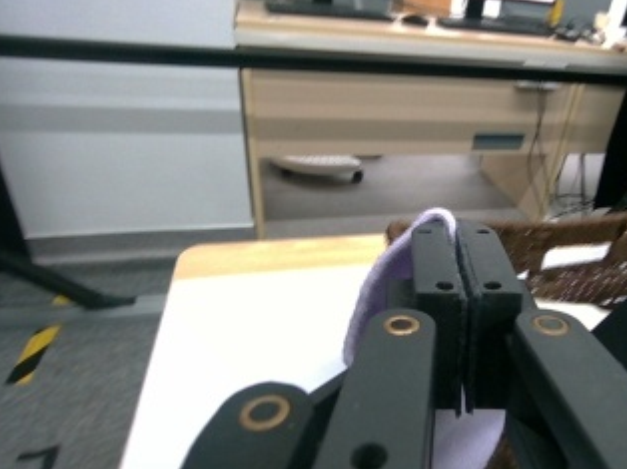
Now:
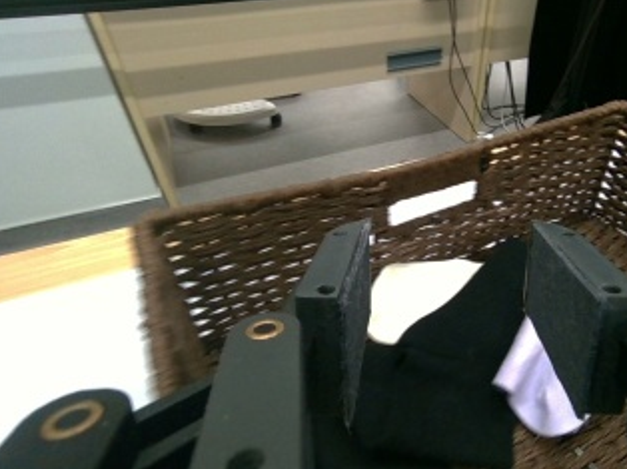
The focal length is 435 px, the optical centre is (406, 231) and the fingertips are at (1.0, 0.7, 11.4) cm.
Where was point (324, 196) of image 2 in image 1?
[505, 233]
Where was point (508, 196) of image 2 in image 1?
out of view
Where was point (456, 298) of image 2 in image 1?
[595, 333]
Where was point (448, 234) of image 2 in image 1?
[581, 284]
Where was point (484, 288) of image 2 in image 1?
[612, 332]
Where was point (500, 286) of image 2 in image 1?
out of view
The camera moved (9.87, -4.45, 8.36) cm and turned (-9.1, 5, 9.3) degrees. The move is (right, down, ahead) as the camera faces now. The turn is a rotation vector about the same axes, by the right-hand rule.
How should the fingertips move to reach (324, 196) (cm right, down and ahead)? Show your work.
Same point in image 1: (505, 233)
Lens distortion: small
With the camera's turn undone = (505, 233) rotated by (9.1, -5, -9.3) degrees = (460, 151)
Disparity in x = 460 - 324 = 136 px
Pixels from centre = 460 - 406 = 54 px
Depth = (focal length · move right - pixels from centre · move ahead) / disparity = (435 · 9.87 - 54 · 8.36) / 136 = (4293.45 - 451.44) / 136 = 3842.01 / 136 = 28.3 cm
Right of the camera = (x - centre x) · depth / focal length = (324 - 406) · 28.3 / 435 = -5.3 cm
Down from the camera = (y - centre y) · depth / focal length = (196 - 231) · 28.3 / 435 = -2.3 cm
From the fingertips = (right, down, depth) - fingertips = (-5.3, -2.3, 28.3) - (1.0, 0.7, 11.4) = (-6.3, -3.0, 16.9) cm
Between the fingers? no
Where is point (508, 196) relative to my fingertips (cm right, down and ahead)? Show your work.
Same point in image 1: out of view, so can't triangulate
Depth ≈ 35.8 cm
Right of the camera = (x - centre x) · depth / focal length = (508 - 406) · 35.8 / 435 = 8.4 cm
Down from the camera = (y - centre y) · depth / focal length = (196 - 231) · 35.8 / 435 = -2.9 cm
From the fingertips = (right, down, depth) - fingertips = (8.4, -2.9, 35.8) - (1.0, 0.7, 11.4) = (7.4, -3.6, 24.4) cm
Between the fingers? no
